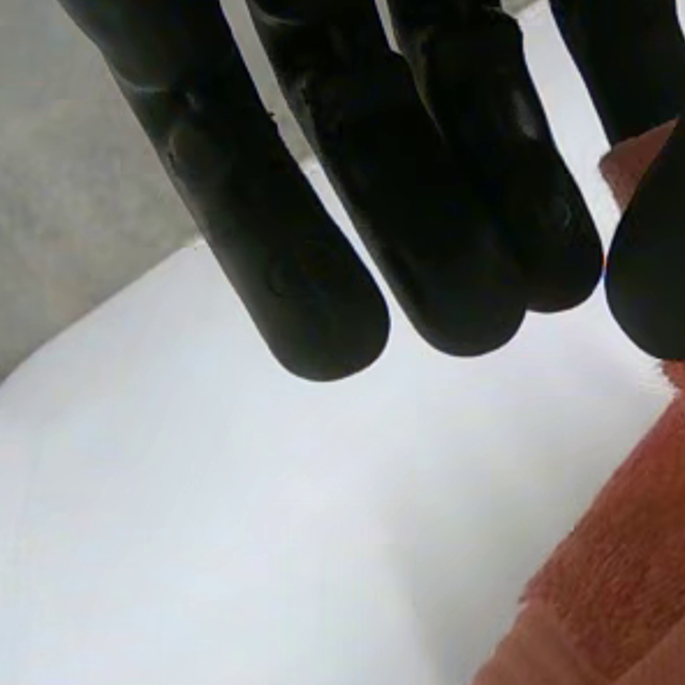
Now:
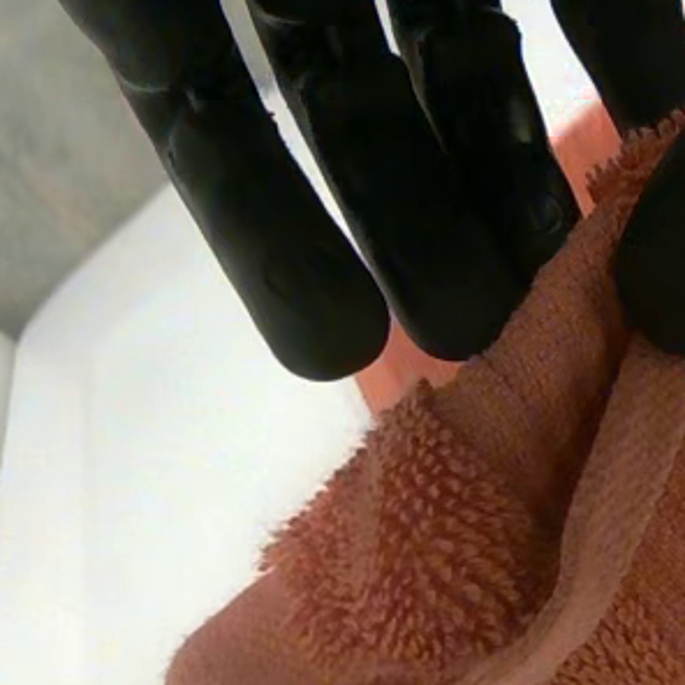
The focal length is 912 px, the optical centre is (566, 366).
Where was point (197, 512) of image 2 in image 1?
[99, 615]
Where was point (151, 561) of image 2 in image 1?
[50, 654]
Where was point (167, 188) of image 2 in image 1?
[148, 273]
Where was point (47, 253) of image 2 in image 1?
[28, 319]
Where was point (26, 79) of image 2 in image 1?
[31, 165]
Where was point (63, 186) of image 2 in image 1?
[52, 261]
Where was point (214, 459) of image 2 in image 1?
[123, 565]
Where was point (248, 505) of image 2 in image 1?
[141, 618]
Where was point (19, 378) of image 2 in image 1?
out of view
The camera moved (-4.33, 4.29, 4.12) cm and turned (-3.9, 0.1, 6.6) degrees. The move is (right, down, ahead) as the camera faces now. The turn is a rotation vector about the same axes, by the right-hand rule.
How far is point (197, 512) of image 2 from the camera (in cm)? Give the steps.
Match in image 1: (99, 615)
Lens distortion: small
Corrected for the turn = (99, 615) rotated by (3.9, -0.1, -6.6) degrees = (133, 601)
Parallax in y = 601 - 512 = 89 px
Pixels from centre = 601 - 366 = 235 px
Depth = (focal length * move down - pixels from centre * move ahead) / parallax = (912 * 4.29 - 235 * 4.12) / 89 = (3912.48 - 968.2) / 89 = 2944.28 / 89 = 33.1 cm
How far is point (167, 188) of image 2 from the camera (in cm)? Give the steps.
Match in image 1: (148, 273)
Lens distortion: small
Corrected for the turn = (148, 273) rotated by (3.9, -0.1, -6.6) degrees = (131, 259)
Parallax in y = 259 - 188 = 71 px
Pixels from centre = 259 - 366 = -107 px
Depth = (focal length * move down - pixels from centre * move ahead) / parallax = (912 * 4.29 - (-107) * 4.12) / 71 = (3912.48 - (-440.84)) / 71 = 4353.32 / 71 = 61.3 cm
